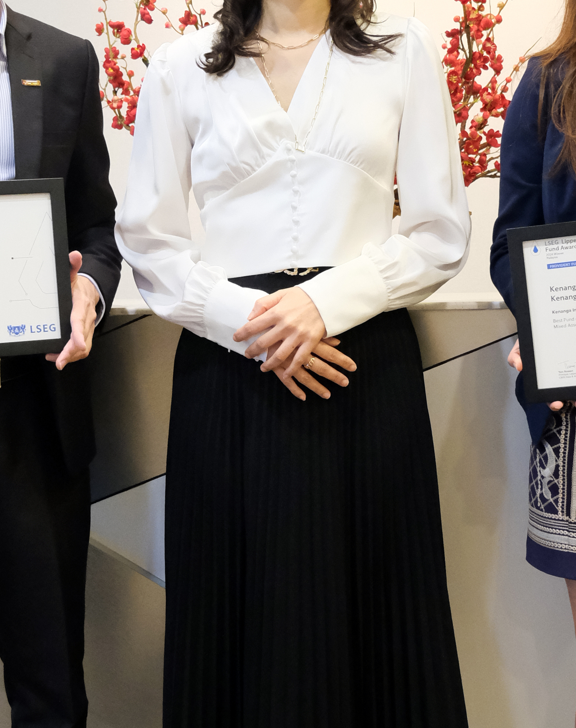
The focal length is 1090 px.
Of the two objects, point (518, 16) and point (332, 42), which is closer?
point (332, 42)

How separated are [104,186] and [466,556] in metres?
0.93

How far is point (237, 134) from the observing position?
1.64m

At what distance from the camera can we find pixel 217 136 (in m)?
1.66

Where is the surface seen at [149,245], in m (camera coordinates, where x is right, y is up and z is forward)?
(-0.22, 0.19, 1.71)

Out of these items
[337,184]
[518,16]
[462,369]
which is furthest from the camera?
[518,16]

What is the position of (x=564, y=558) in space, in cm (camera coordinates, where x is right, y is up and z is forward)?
(43, -30, 168)

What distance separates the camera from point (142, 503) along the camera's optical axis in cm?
203

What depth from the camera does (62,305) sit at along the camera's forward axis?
1553 mm

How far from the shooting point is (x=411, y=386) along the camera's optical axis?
169 cm

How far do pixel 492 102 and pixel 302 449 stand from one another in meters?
0.94

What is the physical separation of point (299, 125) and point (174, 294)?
32 centimetres

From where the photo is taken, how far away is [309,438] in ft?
5.33

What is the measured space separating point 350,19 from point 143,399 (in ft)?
2.43

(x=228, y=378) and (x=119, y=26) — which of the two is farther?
(x=119, y=26)

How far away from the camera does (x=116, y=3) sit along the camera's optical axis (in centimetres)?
350

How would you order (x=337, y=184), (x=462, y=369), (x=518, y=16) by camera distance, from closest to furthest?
1. (x=337, y=184)
2. (x=462, y=369)
3. (x=518, y=16)

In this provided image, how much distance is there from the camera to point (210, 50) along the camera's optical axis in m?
1.69

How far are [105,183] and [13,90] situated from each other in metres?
0.23

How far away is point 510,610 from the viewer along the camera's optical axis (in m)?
2.03

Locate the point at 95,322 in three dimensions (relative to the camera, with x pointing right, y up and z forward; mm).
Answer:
(-294, 63, 1665)

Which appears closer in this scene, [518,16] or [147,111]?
[147,111]

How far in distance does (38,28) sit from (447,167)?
2.26 ft
